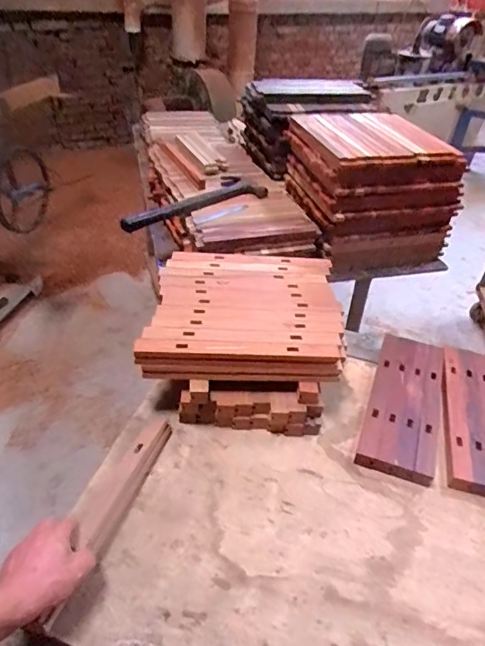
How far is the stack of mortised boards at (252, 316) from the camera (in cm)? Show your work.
Opposite edges: (133, 346), (345, 352)
Physical span ≈ 39.5 cm
Span in pixels = √((345 - 133)² + (352 - 346)²) = 212 px
Focal length ≈ 470 px
Distance = focal length · physical span / span in pixels = 470 · 39.5 / 212 = 87.6 cm
